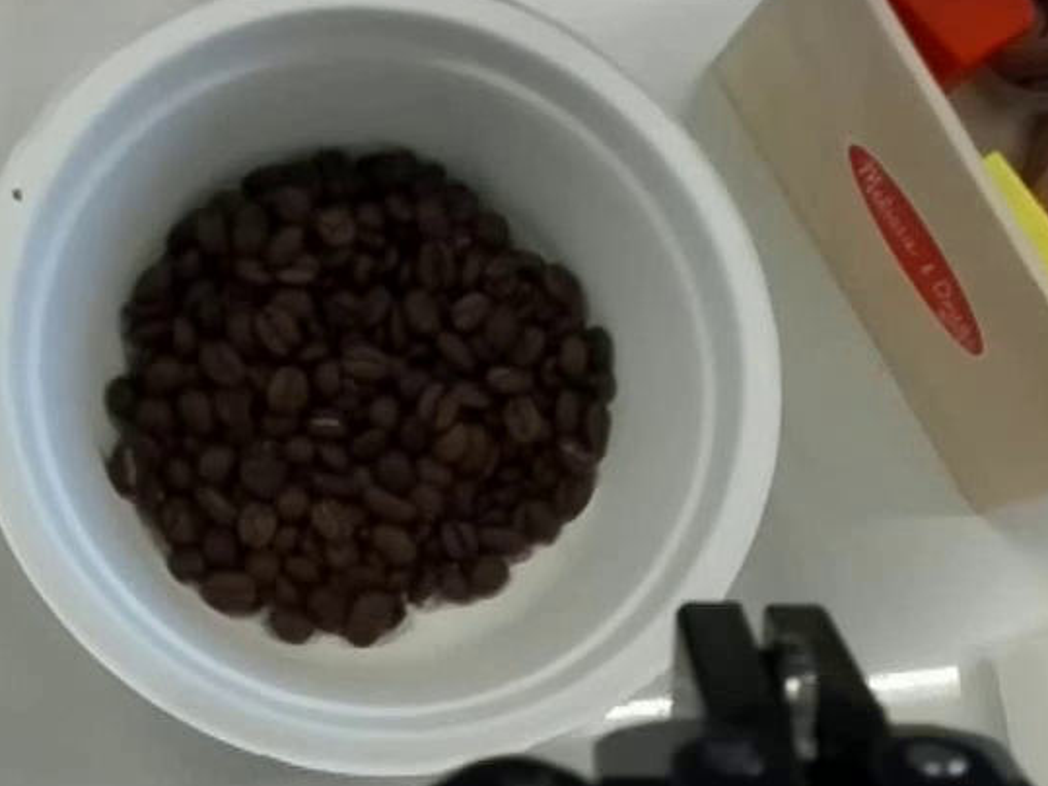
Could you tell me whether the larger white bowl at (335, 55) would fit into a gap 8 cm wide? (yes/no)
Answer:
No.
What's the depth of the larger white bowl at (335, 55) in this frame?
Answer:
28.3 cm.
